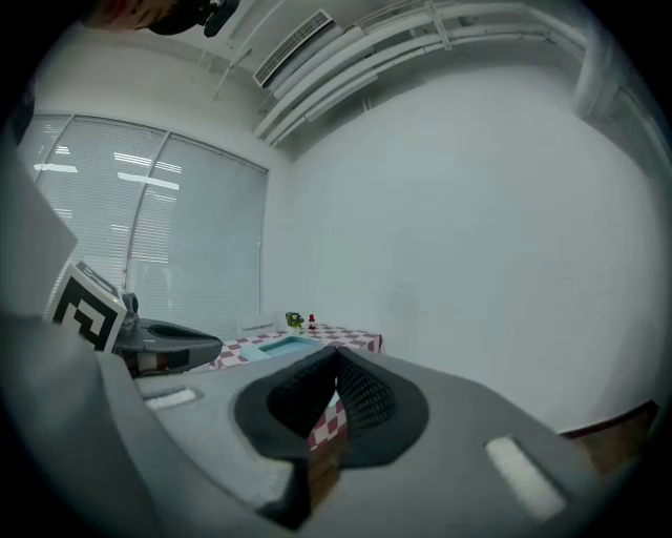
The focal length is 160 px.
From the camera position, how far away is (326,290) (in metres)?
1.220

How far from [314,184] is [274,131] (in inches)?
32.24

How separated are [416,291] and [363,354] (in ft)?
2.765

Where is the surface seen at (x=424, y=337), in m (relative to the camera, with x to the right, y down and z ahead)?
(0.477, 0.380, 0.766)

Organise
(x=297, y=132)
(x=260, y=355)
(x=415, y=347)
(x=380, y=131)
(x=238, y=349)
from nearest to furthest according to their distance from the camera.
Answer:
(x=260, y=355)
(x=238, y=349)
(x=415, y=347)
(x=380, y=131)
(x=297, y=132)

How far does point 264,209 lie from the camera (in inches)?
57.41

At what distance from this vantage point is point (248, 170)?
1.336 meters

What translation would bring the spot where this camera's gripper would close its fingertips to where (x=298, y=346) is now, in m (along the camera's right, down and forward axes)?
(-0.193, 0.345, 0.646)

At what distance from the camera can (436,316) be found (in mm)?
742

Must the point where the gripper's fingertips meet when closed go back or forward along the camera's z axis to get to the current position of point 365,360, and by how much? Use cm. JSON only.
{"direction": "back", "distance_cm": 2.1}

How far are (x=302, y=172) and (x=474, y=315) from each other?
191.1 cm

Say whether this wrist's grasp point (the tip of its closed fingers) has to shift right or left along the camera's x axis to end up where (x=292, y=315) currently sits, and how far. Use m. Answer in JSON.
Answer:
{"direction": "left", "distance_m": 0.272}

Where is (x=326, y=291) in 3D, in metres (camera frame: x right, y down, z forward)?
(-0.090, 0.179, 1.219)

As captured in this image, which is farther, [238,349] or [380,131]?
[380,131]

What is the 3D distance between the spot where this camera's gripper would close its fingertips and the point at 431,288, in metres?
0.841

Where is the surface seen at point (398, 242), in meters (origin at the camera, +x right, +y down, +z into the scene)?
(0.363, -0.157, 0.904)

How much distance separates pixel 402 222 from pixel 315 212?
0.790 m

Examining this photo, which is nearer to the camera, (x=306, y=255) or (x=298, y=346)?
(x=298, y=346)

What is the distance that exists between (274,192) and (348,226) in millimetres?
1000

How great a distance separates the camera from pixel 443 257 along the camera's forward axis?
74.4cm

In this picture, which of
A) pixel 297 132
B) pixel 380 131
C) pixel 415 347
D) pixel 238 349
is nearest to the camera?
pixel 238 349

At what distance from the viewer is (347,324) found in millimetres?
1079

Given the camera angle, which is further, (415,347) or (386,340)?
(386,340)

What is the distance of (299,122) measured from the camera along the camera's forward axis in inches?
49.47

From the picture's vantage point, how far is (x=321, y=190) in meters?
1.350

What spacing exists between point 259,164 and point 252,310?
148.4 centimetres

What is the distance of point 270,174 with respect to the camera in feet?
4.973
